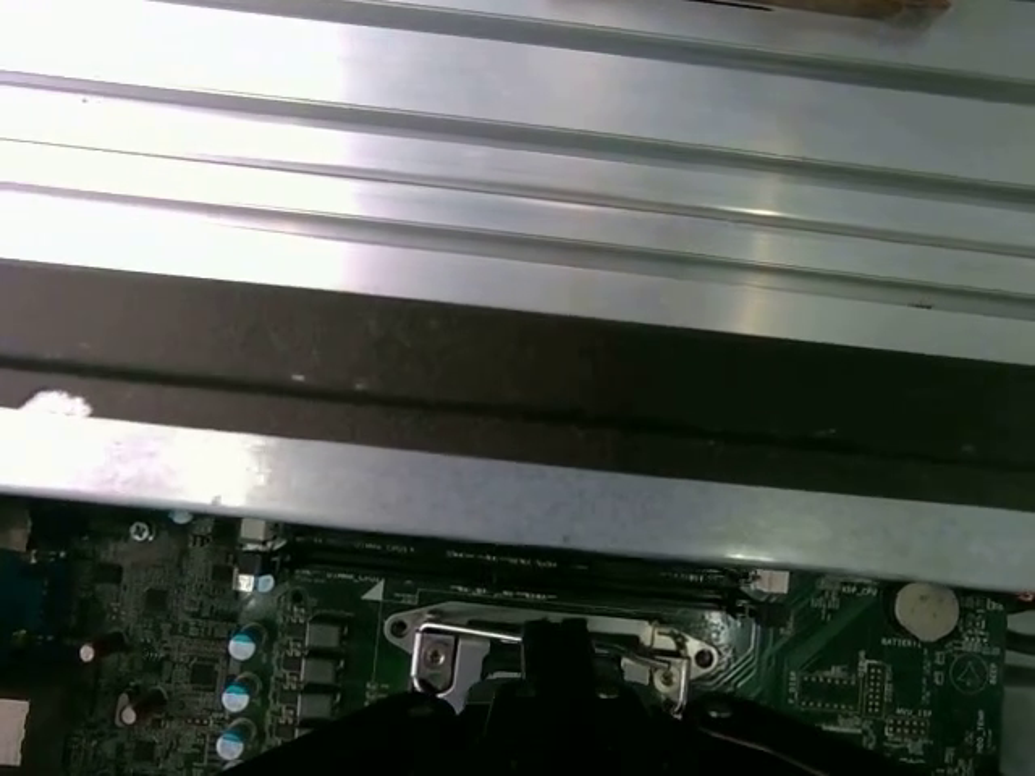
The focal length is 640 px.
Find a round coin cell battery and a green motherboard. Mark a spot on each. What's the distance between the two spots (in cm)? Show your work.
Round coin cell battery: at (925, 608), depth ≈ 19.4 cm
Green motherboard: at (857, 681), depth ≈ 19.8 cm
Difference in the image plane ≈ 3.0 cm
Depth difference = 19.8 - 19.4 = 0.4 cm
Straight-line distance = √(difference in the image plane² + depth difference²) = √(3.0² + 0.4²) = 3.0 cm
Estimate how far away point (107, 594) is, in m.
0.19
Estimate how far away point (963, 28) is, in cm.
23.2
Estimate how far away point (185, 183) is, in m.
0.22
